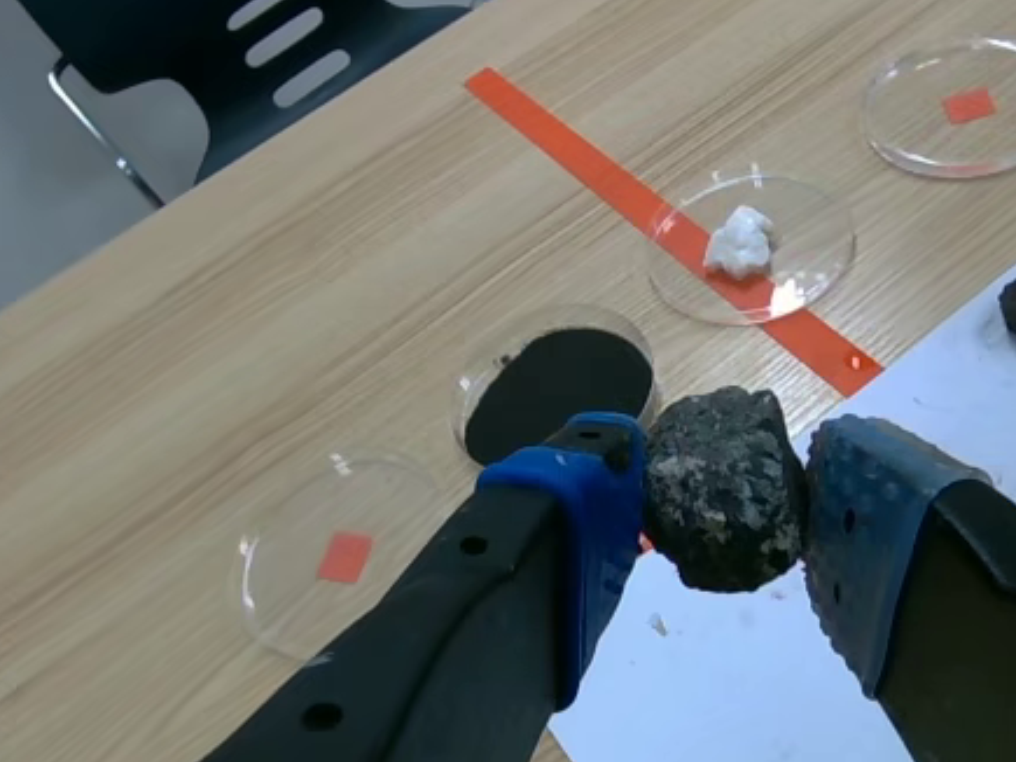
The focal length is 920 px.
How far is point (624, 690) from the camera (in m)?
0.31
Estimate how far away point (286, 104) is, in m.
1.09
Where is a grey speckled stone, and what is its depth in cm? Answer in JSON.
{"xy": [725, 480], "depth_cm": 12.9}
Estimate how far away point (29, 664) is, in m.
0.37
